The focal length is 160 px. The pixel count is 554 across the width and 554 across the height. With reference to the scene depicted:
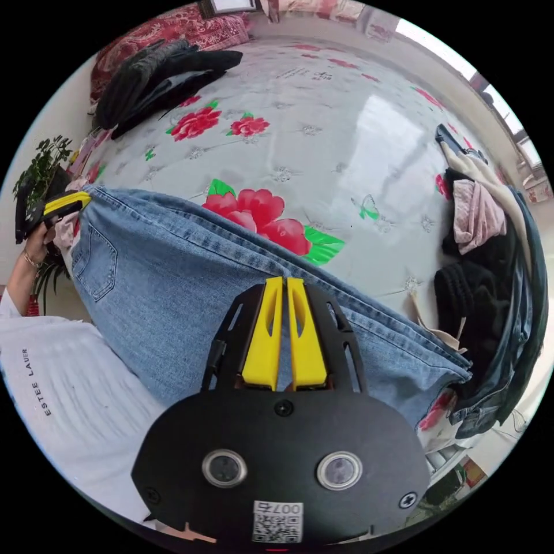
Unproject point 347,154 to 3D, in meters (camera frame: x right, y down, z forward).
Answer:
(0.142, -0.262, 0.252)

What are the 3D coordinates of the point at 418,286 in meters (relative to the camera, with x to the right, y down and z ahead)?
(0.264, 0.008, 0.238)

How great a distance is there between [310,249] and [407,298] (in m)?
0.202

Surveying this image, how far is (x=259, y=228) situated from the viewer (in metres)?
0.250

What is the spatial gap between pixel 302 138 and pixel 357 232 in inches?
9.16

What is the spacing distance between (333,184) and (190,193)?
27.0cm

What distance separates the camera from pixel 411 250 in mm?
241

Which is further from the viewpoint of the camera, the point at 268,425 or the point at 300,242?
the point at 300,242

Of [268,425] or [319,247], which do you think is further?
[319,247]

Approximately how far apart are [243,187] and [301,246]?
15.0cm

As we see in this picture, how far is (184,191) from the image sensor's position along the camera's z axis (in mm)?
263

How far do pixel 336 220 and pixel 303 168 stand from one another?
0.119 meters

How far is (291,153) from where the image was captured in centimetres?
25.5

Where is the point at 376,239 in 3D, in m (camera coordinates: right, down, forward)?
(0.169, -0.073, 0.244)

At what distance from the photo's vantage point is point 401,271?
0.240 metres

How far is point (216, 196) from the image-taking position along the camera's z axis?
25.7 centimetres

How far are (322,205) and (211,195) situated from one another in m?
0.199

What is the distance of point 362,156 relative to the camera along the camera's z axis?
0.823 feet

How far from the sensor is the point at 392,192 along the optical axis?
246 millimetres

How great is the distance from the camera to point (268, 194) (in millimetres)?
253
